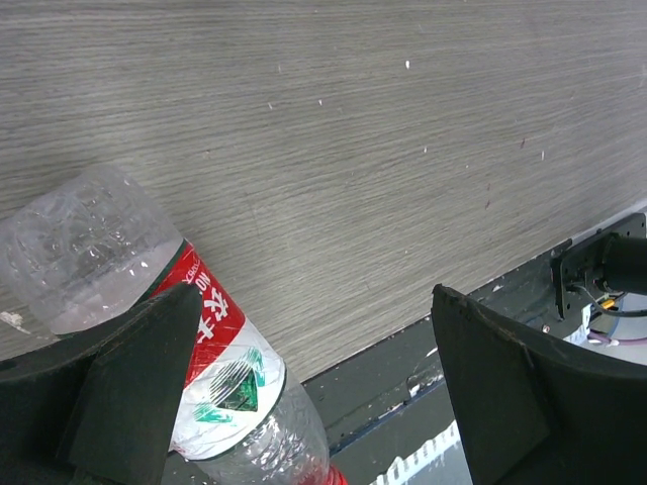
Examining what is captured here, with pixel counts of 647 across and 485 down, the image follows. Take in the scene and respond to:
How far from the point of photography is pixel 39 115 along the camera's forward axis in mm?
174

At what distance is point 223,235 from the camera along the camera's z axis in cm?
22.4

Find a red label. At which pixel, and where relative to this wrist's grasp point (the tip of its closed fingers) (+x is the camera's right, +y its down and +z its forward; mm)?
(207, 343), offset (-45, 23, 15)

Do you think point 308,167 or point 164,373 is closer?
point 164,373

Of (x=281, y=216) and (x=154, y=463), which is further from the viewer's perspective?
(x=281, y=216)

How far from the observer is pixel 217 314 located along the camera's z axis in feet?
0.559

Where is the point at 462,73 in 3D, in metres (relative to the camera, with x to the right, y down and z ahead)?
(0.109, -0.136, 0.312)

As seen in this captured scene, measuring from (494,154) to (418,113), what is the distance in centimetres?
9.6

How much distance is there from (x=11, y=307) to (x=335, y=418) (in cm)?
20.4

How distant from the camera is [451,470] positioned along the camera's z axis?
35.4cm

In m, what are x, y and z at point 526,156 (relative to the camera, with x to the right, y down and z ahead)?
(0.188, -0.083, 0.367)

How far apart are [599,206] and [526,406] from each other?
0.469 metres

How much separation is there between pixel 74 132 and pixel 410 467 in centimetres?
33.2

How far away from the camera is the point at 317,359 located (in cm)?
26.6

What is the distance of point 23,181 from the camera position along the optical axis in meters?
0.174

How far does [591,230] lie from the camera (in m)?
0.449

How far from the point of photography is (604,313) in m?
0.475

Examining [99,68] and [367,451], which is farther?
[367,451]
